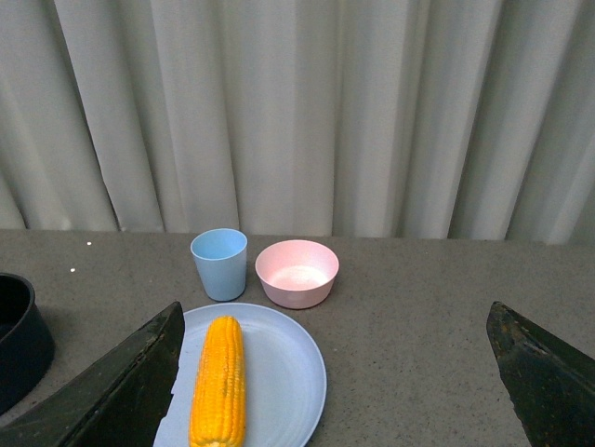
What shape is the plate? The plate is round.
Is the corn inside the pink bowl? No, it's on the plate.
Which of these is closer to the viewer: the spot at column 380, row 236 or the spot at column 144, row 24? spot at column 144, row 24
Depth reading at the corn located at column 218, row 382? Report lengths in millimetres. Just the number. 352
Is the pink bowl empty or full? The pink bowl is empty.
